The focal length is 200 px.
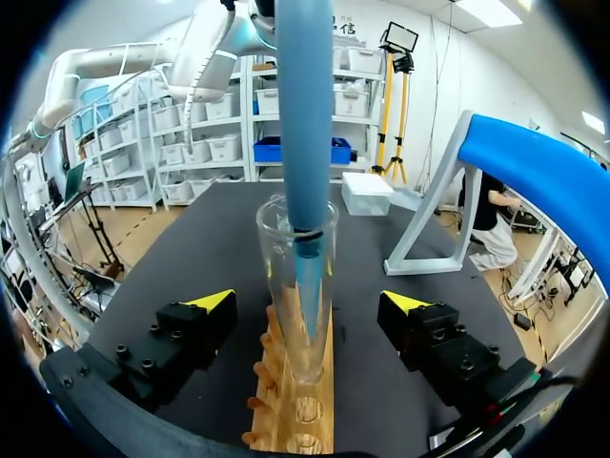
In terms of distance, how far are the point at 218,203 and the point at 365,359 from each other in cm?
50.2

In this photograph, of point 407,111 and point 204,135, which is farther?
point 204,135

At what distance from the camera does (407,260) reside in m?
0.336

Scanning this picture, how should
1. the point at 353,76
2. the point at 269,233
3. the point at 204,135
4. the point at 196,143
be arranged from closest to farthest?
the point at 269,233 → the point at 353,76 → the point at 196,143 → the point at 204,135

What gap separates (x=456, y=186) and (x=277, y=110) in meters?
2.431

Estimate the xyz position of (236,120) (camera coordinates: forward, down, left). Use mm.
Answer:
(1536, -901, 638)

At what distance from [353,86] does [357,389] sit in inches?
64.78

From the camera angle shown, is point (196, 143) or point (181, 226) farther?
point (196, 143)

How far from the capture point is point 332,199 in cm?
53.9

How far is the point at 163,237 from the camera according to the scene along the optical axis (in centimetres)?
37.3

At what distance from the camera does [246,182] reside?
2.128 ft

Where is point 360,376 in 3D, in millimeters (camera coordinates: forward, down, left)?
(167, 168, -57)

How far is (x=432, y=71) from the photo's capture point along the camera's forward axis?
152.8 centimetres

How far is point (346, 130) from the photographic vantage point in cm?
205.3

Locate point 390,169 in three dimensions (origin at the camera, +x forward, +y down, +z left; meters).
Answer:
(2.107, -0.608, -0.925)

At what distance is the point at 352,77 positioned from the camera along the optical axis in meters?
1.405

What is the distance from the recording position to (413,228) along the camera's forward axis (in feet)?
0.874

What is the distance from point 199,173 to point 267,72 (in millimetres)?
1391

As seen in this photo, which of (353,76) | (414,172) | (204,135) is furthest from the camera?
(414,172)

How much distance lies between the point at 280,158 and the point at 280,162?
3.7 centimetres

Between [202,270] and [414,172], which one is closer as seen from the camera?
[202,270]

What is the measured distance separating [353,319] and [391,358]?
2.95 inches

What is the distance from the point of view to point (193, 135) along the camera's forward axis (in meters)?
2.006
